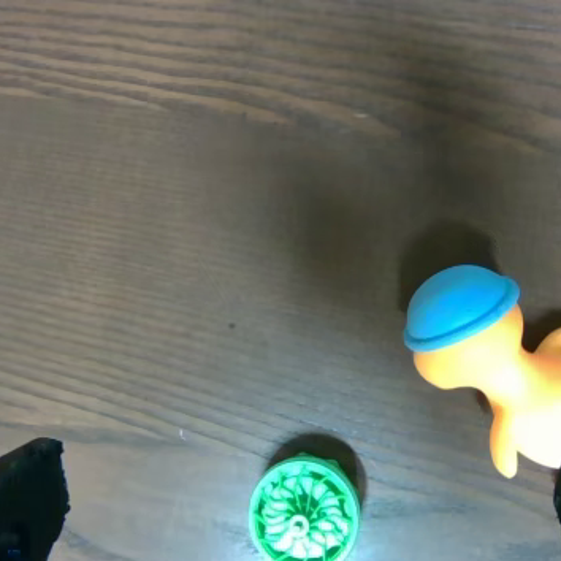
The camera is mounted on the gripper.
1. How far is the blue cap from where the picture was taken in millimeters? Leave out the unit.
213
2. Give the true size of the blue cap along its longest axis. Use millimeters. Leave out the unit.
47
